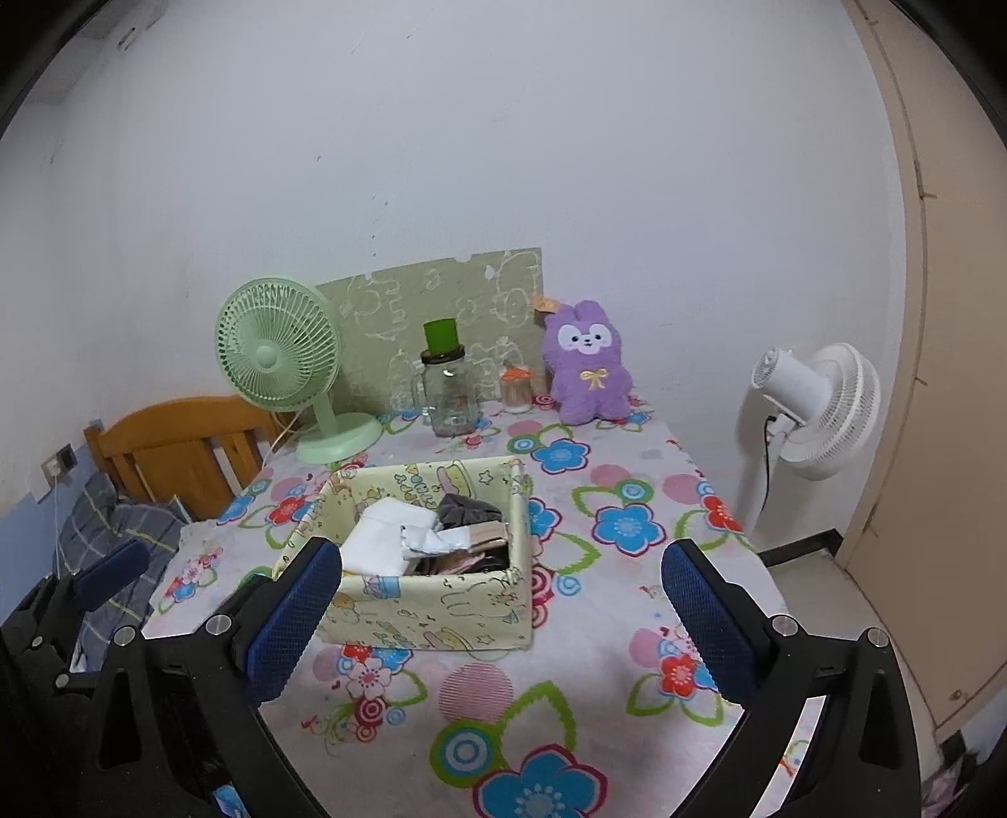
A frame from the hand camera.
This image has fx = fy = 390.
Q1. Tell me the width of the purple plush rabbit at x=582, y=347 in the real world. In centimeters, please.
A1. 11.9 centimeters

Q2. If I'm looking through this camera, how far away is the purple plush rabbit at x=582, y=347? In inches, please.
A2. 24.1 inches

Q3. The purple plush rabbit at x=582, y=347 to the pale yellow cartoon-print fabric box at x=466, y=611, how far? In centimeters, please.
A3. 47.5 centimeters

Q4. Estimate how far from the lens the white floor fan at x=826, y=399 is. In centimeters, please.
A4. 53.7 centimeters

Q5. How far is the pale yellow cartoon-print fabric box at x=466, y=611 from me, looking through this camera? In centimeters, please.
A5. 24.9 centimeters

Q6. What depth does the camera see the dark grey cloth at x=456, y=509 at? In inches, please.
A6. 13.5 inches

